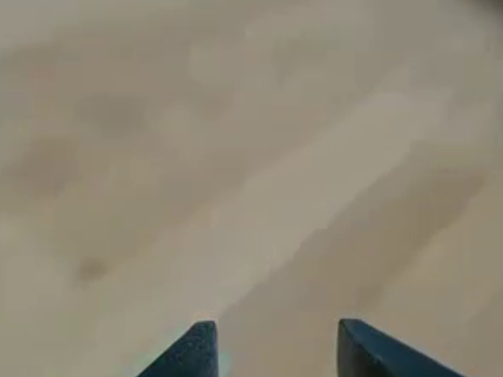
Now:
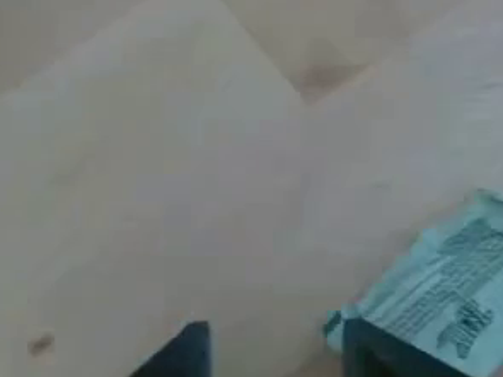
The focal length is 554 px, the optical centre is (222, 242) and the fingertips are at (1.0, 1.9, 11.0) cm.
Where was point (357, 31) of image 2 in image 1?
[111, 245]
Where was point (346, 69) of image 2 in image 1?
[106, 265]
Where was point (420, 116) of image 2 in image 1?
[147, 288]
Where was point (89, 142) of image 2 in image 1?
out of view
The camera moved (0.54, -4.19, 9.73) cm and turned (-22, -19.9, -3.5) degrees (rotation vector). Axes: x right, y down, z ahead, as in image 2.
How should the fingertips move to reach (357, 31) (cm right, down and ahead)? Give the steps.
Match in image 1: (111, 245)
Lens distortion: small
Corrected for the turn = (111, 245) rotated by (22, 19.9, 3.5) degrees = (314, 19)
Shift in x = 314 − 357 = -43 px
Pixels from centre = 314 − 222 = 92 px
Depth = (focal length × move right − pixels from centre × move ahead) / shift = (554 × 0.54 − 92 × 9.73) / (-43) = (299.16 − 895.16) / (-43) = -596 / (-43) = 13.9 cm
Right of the camera = (x − centre x) × depth / focal length = (357 − 222) × 13.9 / 554 = 3.4 cm
Down from the camera = (y − centre y) × depth / focal length = (31 − 242) × 13.9 / 554 = -5.3 cm
From the fingertips = (right, down, depth) − fingertips = (3.4, -5.3, 13.9) − (1.0, 1.9, 11.0) = (2.4, -7.2, 2.9) cm
Would closing now pinch that exact spot? no
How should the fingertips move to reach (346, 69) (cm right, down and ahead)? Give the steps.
Match in image 1: (106, 265)
Lens distortion: small
Corrected for the turn = (106, 265) rotated by (22, 19.9, 3.5) degrees = (308, 42)
Shift in x = 308 − 346 = -38 px
Pixels from centre = 308 − 222 = 86 px
Depth = (focal length × move right − pixels from centre × move ahead) / shift = (554 × 0.54 − 86 × 9.73) / (-38) = (299.16 − 836.78) / (-38) = -537.62 / (-38) = 14.1 cm
Right of the camera = (x − centre x) × depth / focal length = (346 − 222) × 14.1 / 554 = 3.2 cm
Down from the camera = (y − centre y) × depth / focal length = (69 − 242) × 14.1 / 554 = -4.4 cm
From the fingertips = (right, down, depth) − fingertips = (3.2, -4.4, 14.1) − (1.0, 1.9, 11.0) = (2.2, -6.3, 3.1) cm
Would closing now pinch that exact spot? no
